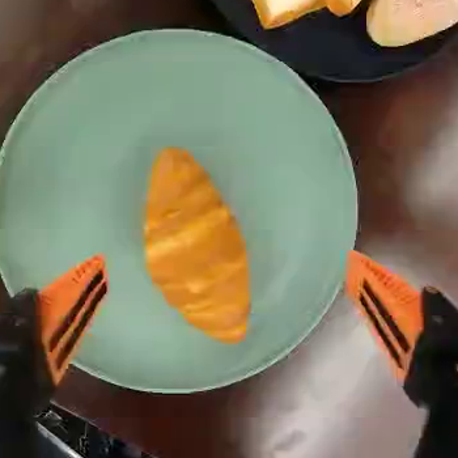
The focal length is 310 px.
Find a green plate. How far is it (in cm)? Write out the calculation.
Pixel: (198, 92)
Opposite edges: (54, 75), (297, 342)
Size in pixels = √((297 - 54)² + (342 - 75)²) = 361 px
True size ≈ 25.6 cm
Distance = focal length · true size / size in pixels = 310 · 25.6 / 361 = 22.0 cm
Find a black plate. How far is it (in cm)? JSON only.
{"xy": [326, 46], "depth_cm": 24.7}
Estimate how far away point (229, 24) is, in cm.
23.9
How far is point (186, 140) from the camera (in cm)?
23.0
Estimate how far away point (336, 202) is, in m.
0.240
